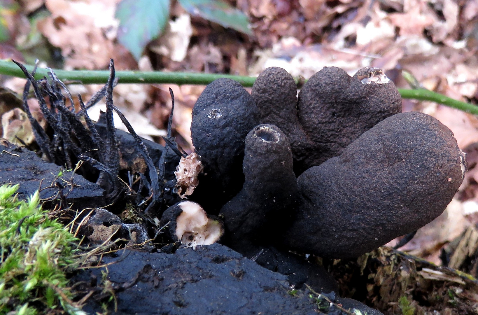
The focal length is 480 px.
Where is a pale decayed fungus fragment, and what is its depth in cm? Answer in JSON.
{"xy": [192, 225], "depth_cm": 13.1}
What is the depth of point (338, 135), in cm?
13.7
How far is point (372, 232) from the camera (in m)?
0.120
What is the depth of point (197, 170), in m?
0.132
